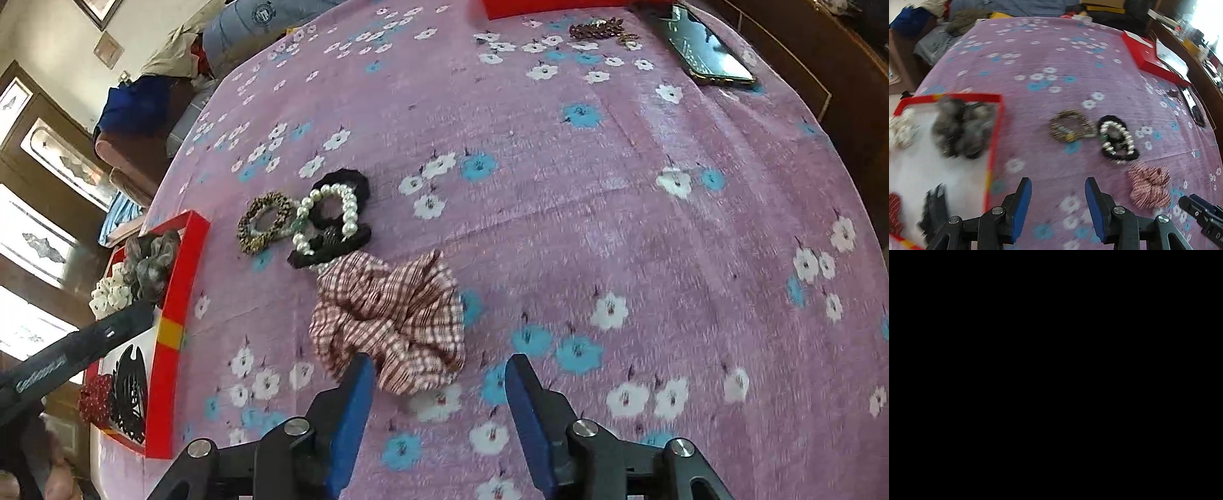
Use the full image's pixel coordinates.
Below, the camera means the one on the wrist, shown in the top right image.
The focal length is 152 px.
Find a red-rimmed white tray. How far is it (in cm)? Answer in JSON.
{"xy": [994, 135], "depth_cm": 19.9}
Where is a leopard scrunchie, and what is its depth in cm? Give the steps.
Pixel: (1067, 125)
Opposite edges: (1049, 131), (1089, 121)
Apparent size = √((1089 - 1049)² + (131 - 121)²) = 41 px
Real size ≈ 6.9 cm
Depth = focal length · real size / apparent size = 152 · 6.9 / 41 = 25.6 cm
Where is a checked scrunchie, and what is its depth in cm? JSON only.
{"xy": [1150, 187], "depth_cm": 18.7}
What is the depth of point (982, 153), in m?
0.203
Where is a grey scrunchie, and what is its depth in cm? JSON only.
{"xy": [961, 128], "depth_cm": 17.3}
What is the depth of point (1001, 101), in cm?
21.9
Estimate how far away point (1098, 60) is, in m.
0.350
